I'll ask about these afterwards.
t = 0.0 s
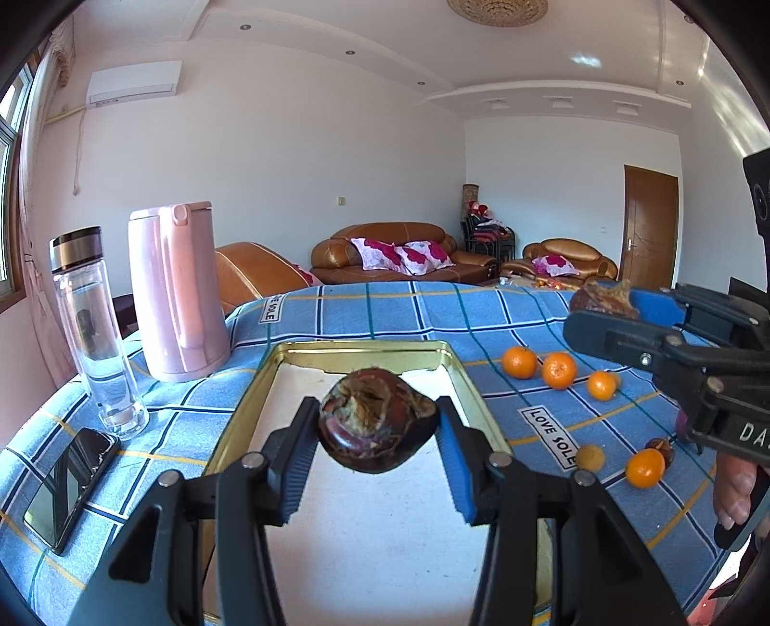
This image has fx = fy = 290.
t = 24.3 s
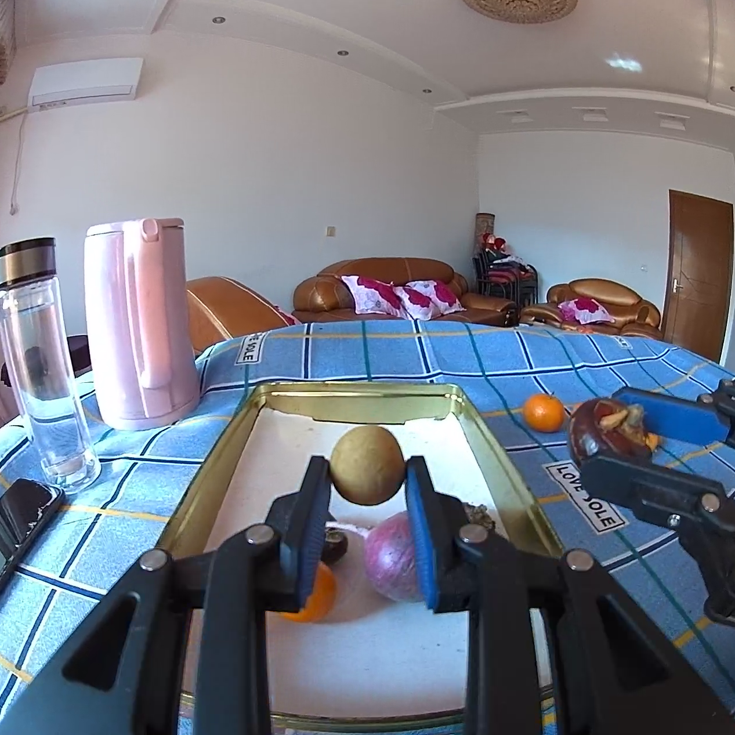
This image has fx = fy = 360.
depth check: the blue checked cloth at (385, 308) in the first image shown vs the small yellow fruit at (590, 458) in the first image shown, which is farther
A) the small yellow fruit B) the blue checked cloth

B

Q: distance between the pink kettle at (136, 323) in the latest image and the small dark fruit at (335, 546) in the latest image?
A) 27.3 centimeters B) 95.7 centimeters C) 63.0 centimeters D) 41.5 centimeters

A

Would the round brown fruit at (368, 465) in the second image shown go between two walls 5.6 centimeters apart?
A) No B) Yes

B

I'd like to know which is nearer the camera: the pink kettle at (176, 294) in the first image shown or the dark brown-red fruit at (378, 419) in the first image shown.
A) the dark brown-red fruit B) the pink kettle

A

